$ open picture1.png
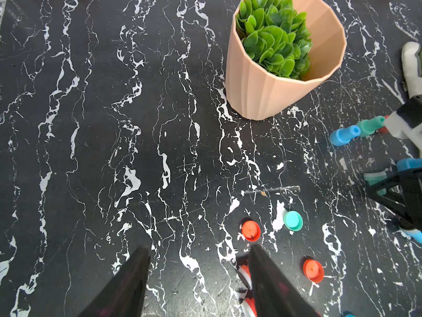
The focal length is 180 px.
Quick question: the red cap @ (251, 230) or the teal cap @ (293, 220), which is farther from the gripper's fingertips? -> the teal cap
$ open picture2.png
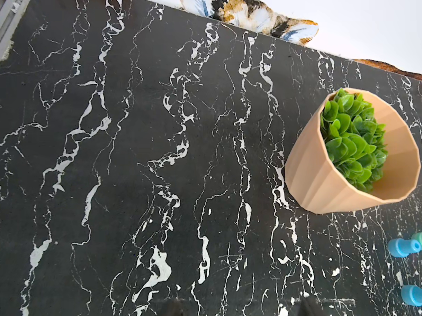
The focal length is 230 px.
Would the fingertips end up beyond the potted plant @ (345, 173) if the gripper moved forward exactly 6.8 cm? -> no
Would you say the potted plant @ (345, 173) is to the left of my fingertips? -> no
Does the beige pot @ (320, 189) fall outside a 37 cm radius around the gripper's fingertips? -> no
